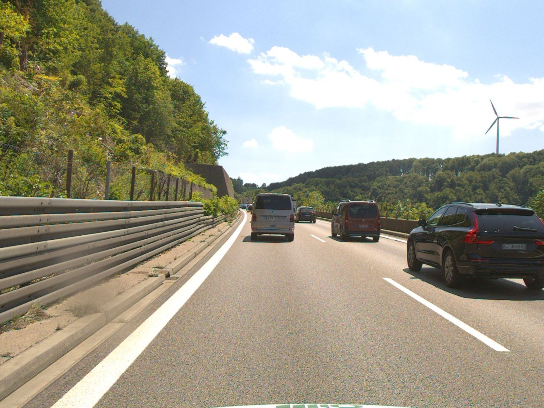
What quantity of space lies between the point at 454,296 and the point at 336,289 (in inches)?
81.8

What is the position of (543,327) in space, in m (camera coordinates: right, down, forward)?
(3.53, 1.53, 7.03)

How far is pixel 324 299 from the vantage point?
8824 millimetres

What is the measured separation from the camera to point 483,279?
394 inches

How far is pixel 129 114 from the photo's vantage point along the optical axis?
5997cm

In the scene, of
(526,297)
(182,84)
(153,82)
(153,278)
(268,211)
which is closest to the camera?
(526,297)

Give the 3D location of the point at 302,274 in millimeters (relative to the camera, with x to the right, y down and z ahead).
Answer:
(666, 1486, 12167)

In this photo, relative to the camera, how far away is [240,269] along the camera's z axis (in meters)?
12.9

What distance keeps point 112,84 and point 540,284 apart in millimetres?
47537

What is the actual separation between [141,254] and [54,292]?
16.7 feet

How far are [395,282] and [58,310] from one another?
21.7ft

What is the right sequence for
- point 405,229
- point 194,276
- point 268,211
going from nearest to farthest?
point 194,276 < point 268,211 < point 405,229

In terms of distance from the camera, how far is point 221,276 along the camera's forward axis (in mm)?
11851

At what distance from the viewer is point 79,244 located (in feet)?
26.4

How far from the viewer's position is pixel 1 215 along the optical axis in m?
5.77

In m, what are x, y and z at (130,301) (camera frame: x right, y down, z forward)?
(-2.08, 1.37, 8.17)

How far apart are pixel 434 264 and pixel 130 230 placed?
655 centimetres

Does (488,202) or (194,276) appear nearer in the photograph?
(488,202)

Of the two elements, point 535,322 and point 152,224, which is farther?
point 152,224

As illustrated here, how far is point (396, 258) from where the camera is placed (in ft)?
54.2

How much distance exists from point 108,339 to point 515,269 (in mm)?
6277

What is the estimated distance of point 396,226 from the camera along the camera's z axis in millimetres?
33034

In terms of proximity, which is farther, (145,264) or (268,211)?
(268,211)
